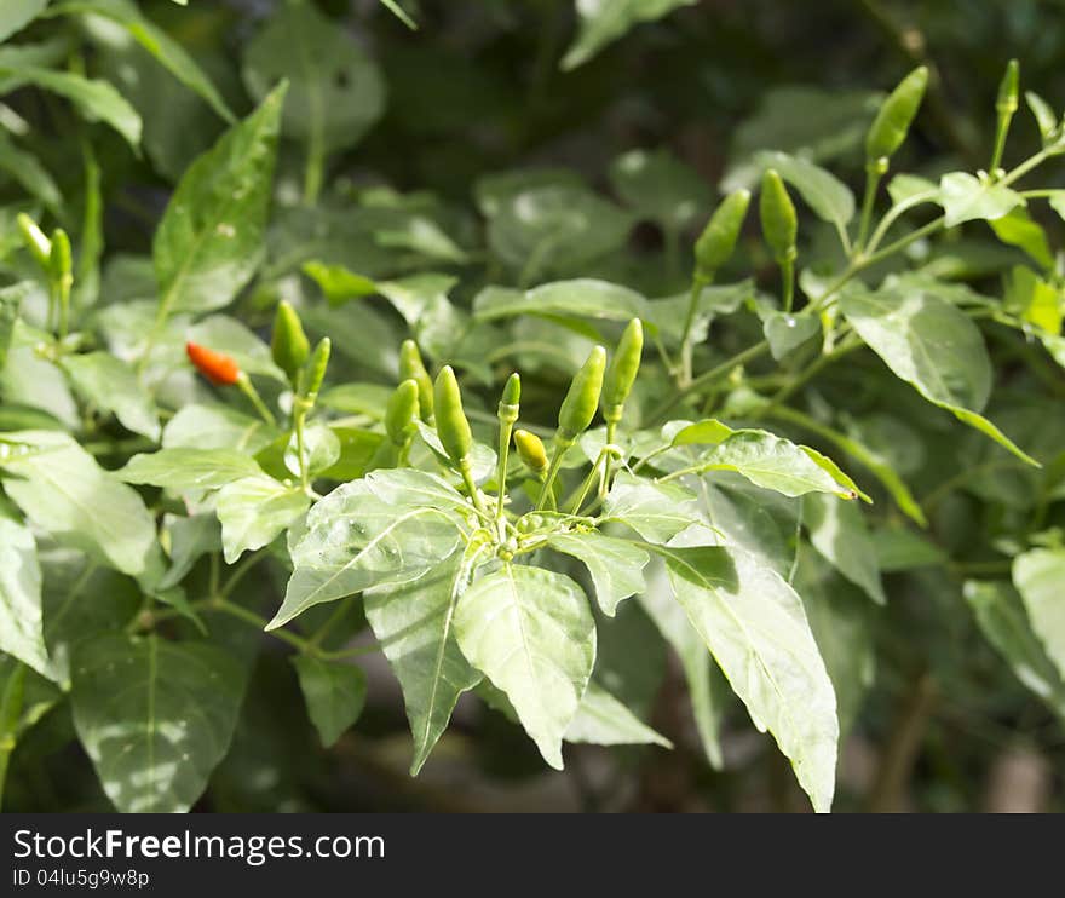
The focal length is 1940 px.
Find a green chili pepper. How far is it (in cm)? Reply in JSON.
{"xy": [622, 370], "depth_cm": 41.2}
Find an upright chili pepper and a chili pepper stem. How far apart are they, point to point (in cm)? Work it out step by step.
Upright chili pepper: pixel (1005, 111), depth ≈ 47.2 cm
Chili pepper stem: pixel (689, 328), depth ≈ 48.2 cm
Offset in the image plane ≈ 9.2 cm
Depth offset = 48.2 - 47.2 = 1.0 cm
Total distance = √(offset in the image plane² + depth offset²) = √(9.2² + 1.0²) = 9.3 cm
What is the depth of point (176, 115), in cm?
62.1
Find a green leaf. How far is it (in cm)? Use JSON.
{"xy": [764, 655], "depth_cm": 40.3}
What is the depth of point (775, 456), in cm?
41.3
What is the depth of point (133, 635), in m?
0.496
